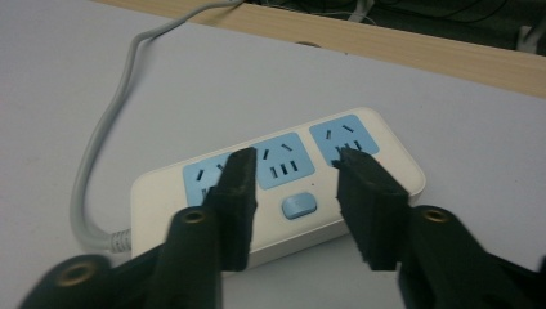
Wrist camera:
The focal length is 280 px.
Query: need width of the blue switch at pixel 298,204
In cm, please.
Result: 1.2
Query: Report the longest visible dimension of the blue switch at pixel 298,204. In cm, please.
Result: 1.7
Query: Report the depth value at the white power strip at pixel 298,222. In cm, please.
Result: 14.8
